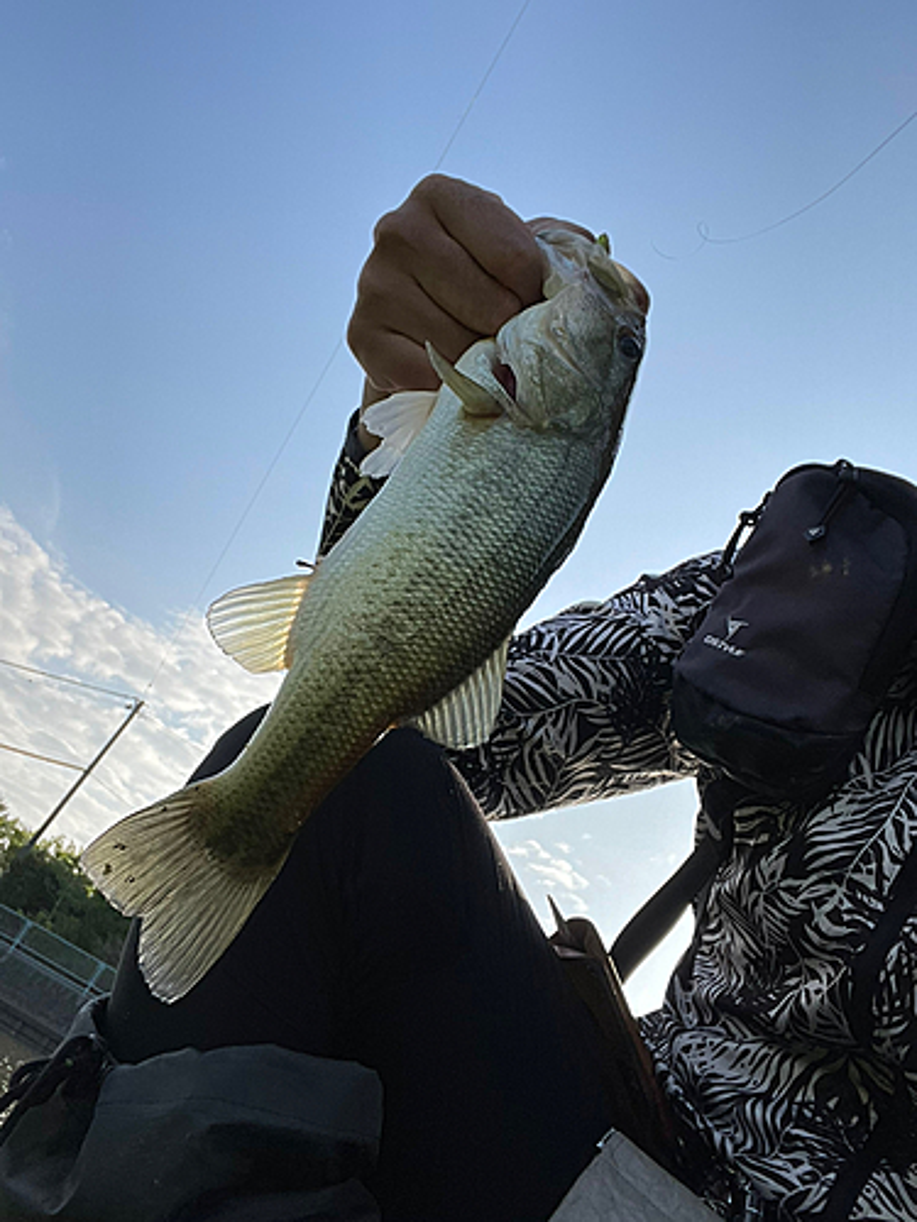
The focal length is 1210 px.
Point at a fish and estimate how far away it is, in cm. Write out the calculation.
Position in the image: (392, 604)
Opposite edges: (143, 971), (627, 274)
Apparent size = sqrt((627 - 143)^2 + (971 - 274)^2) = 849 px
Physical size ≈ 34.0 cm
Distance = focal length * physical size / apparent size = 1210 * 34.0 / 849 = 48.5 cm
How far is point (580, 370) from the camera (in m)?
0.549
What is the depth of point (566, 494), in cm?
52.2
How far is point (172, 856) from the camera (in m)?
0.456
